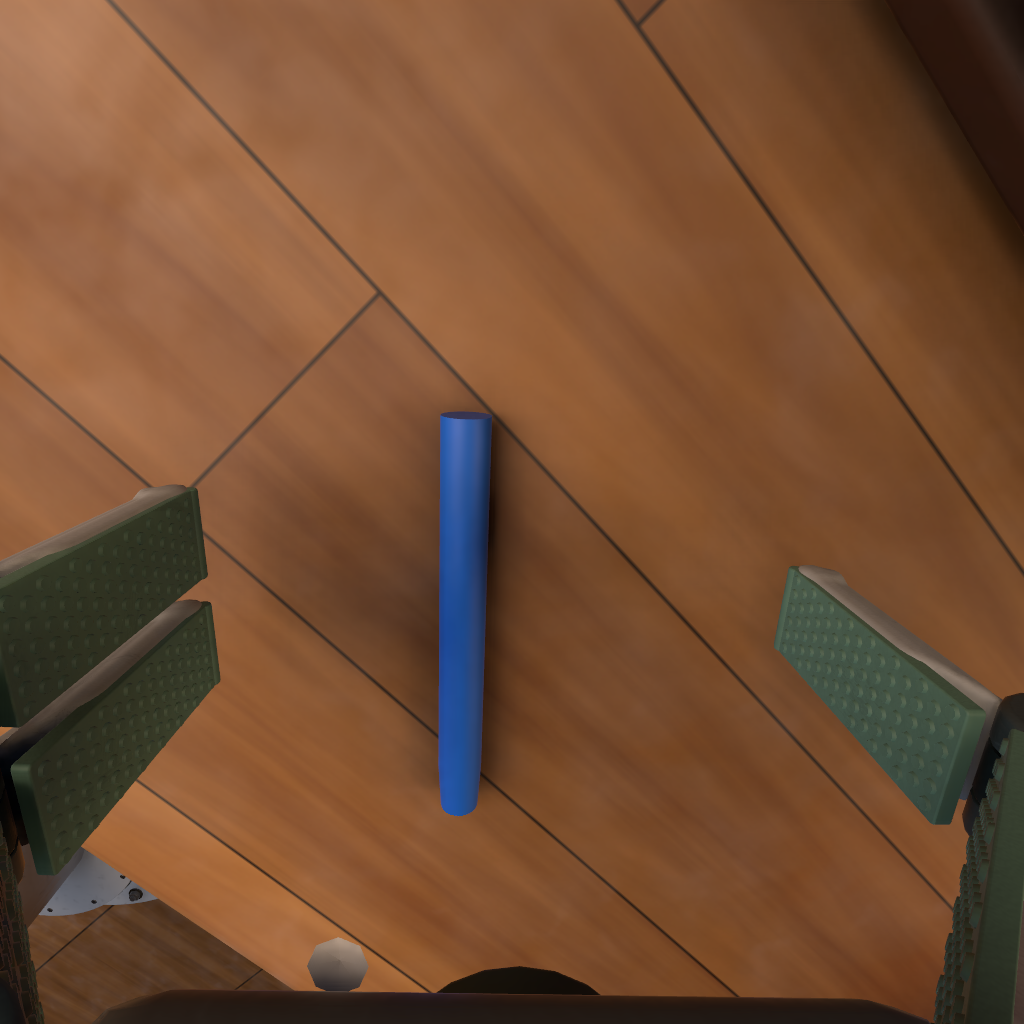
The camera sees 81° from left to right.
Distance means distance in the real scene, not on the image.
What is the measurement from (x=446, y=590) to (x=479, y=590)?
0.011 m

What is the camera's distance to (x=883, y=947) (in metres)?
0.268

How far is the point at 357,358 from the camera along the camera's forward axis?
188 mm

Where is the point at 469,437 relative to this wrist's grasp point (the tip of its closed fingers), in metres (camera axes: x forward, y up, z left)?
(0.006, 0.047, 0.009)

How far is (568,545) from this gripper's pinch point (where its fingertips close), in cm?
4.3

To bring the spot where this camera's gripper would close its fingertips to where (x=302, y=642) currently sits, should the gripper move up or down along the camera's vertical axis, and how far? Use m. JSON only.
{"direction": "down", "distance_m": 0.023}

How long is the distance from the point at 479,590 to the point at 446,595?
0.011 metres

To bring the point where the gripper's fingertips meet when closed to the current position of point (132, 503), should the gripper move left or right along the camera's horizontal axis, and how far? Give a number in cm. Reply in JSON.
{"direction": "left", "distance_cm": 8.7}

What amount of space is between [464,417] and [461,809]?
0.476ft

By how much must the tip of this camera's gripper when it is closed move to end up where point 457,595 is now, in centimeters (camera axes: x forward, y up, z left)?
(2.2, -0.2, 1.4)

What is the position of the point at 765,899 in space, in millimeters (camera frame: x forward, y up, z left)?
(259, -167, -109)

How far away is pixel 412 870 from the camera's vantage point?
251 mm

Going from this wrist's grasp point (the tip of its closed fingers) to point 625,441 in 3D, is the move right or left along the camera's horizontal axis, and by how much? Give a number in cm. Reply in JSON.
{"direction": "right", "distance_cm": 4.1}

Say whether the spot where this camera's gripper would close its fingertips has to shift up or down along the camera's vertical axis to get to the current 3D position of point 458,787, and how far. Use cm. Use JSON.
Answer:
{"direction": "down", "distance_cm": 7.6}

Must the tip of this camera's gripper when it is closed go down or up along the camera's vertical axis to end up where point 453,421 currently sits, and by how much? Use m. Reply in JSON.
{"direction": "up", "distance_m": 0.052}

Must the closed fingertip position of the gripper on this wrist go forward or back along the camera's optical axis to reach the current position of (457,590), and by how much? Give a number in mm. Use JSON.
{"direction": "forward", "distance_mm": 21}

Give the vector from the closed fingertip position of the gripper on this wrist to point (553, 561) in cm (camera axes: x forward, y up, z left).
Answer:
(3.6, 0.7, -1.8)

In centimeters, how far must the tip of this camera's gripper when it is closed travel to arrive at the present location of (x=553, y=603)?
4.5

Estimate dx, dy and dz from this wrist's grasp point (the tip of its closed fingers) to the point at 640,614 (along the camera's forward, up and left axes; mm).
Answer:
(42, -12, -50)

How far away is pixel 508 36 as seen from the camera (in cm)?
16.3
